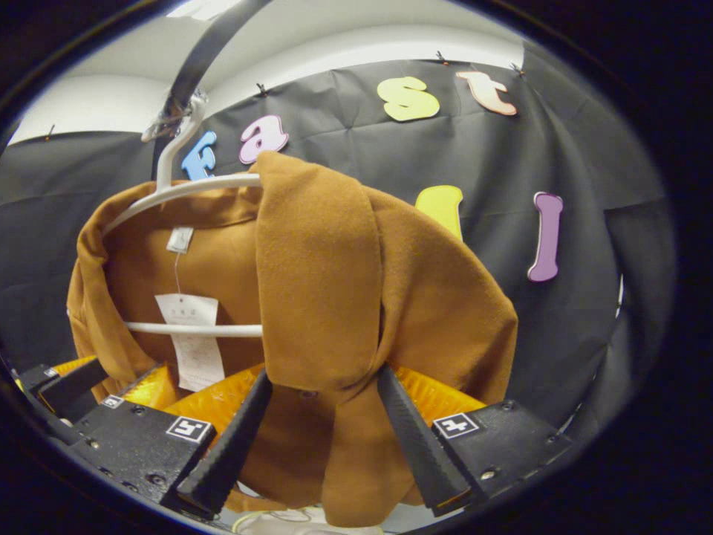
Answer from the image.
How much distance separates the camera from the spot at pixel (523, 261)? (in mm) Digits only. 548
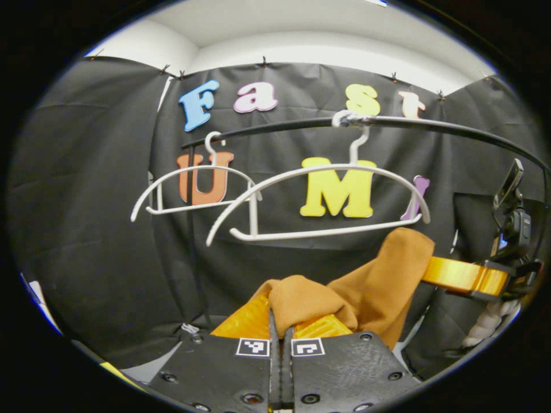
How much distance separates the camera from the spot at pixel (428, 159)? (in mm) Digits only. 668
